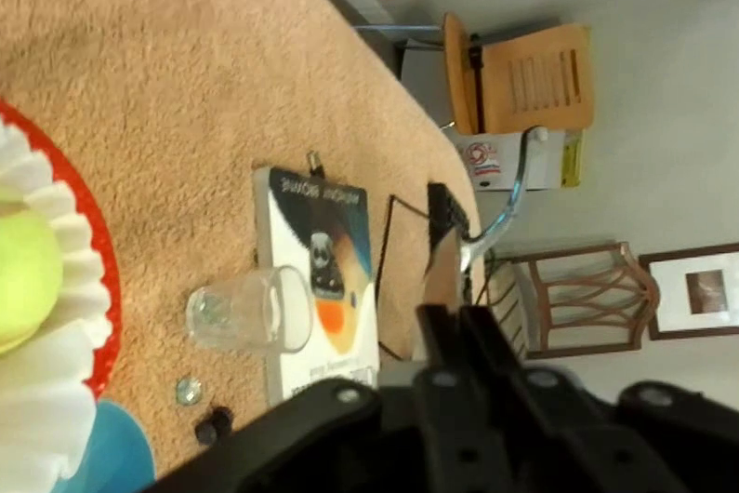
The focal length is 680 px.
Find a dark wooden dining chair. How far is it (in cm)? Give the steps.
Location: (644, 298)
Opposite edges: (567, 250), (578, 355)
Apparent size = √((578 − 567)² + (355 − 250)²) = 106 px
Physical size ≈ 42.0 cm
Depth = focal length × physical size / apparent size = 680 × 42.0 / 106 = 269.4 cm
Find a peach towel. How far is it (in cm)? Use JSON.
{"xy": [181, 116], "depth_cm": 41.5}
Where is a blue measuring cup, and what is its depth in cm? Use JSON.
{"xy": [102, 465], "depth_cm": 31.9}
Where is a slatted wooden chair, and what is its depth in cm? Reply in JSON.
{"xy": [545, 78], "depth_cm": 264.1}
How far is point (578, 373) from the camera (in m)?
2.70
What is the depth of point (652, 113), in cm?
256.5
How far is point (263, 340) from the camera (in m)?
0.39
